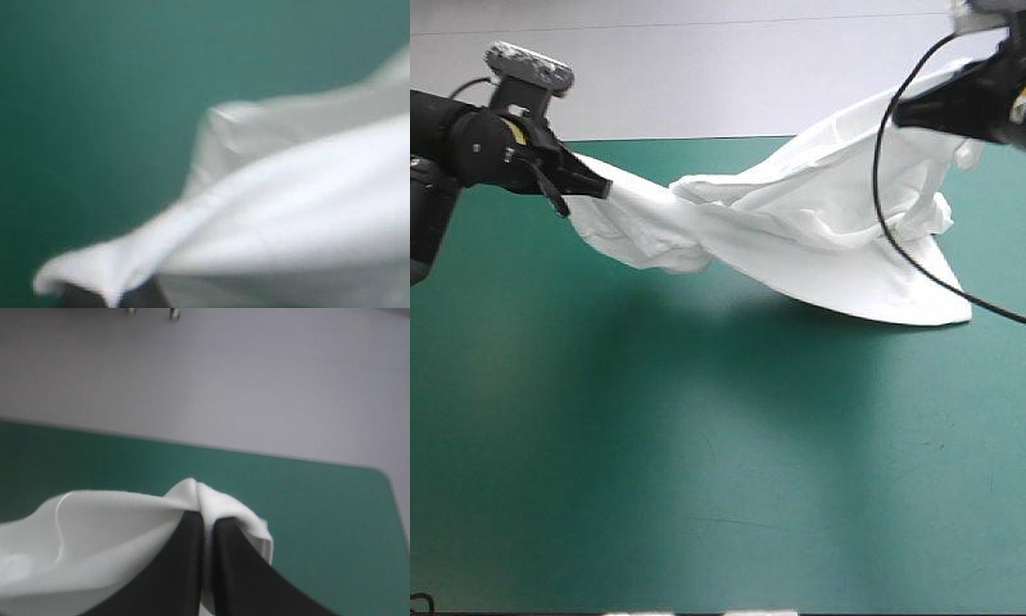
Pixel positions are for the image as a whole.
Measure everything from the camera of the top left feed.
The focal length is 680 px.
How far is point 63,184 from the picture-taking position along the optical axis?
433 millimetres

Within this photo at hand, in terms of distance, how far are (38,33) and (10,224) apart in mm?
134

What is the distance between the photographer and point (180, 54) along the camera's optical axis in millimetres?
452

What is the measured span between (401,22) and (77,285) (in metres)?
0.382

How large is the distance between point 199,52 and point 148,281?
13.75 inches

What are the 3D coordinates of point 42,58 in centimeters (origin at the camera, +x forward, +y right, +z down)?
(45.7, -11.1, -6.6)

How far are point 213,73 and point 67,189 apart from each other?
0.121 m

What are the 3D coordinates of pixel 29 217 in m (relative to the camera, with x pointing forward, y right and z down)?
(0.429, -0.112, 0.041)

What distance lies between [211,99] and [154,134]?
43mm

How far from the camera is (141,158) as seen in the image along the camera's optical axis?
1.429 feet

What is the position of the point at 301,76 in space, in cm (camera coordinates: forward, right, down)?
(44.3, 6.0, -4.9)

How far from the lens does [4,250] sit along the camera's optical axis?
42.5cm

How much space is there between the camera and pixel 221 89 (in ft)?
1.458

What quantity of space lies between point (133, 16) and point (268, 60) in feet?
0.314

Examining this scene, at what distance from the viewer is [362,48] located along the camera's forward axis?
0.446 meters

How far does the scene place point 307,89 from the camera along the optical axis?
1.448ft

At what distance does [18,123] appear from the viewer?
1.465 ft

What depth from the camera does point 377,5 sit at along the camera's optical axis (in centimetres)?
45.2
